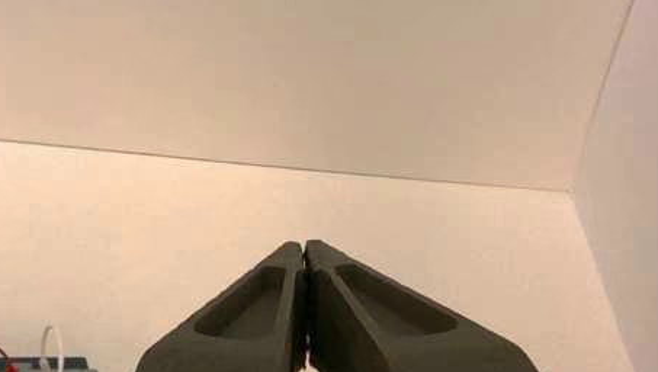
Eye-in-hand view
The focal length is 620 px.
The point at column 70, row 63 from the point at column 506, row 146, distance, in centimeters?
50.6 cm
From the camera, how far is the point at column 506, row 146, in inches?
28.3 in
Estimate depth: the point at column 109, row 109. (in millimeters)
716 mm
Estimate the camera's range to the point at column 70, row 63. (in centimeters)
68.1 cm
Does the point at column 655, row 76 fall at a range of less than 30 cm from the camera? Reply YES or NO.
NO
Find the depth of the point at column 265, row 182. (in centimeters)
72.8 cm
